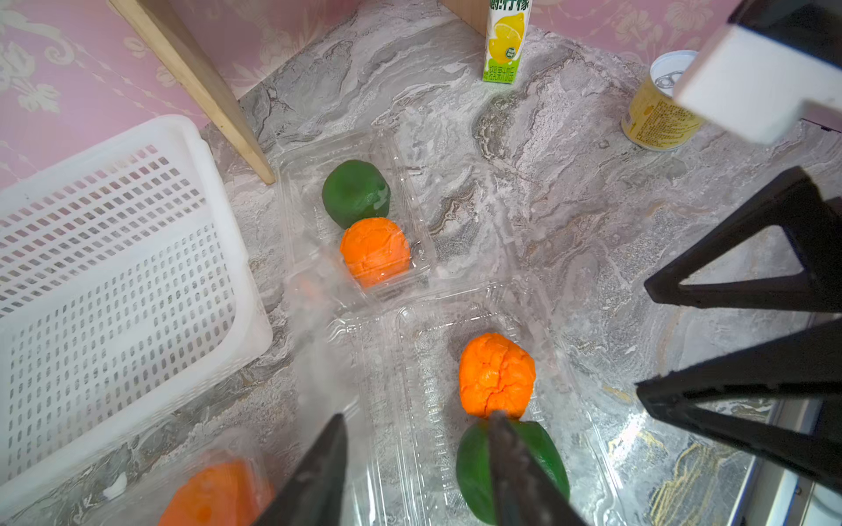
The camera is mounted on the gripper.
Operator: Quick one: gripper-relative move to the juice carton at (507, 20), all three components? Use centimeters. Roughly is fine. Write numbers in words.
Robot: Eleven centimetres right, then sixteen centimetres up, then thirty-six centimetres forward.
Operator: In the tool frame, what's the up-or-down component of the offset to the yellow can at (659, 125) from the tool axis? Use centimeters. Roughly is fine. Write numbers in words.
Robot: Six centimetres up.
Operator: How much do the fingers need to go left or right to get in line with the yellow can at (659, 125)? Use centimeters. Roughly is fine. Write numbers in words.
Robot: Twenty-six centimetres right.
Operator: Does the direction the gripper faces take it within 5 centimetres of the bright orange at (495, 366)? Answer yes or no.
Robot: No.
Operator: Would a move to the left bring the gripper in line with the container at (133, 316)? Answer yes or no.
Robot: Yes.
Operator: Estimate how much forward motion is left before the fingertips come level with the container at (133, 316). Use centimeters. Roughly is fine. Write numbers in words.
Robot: Twenty centimetres.
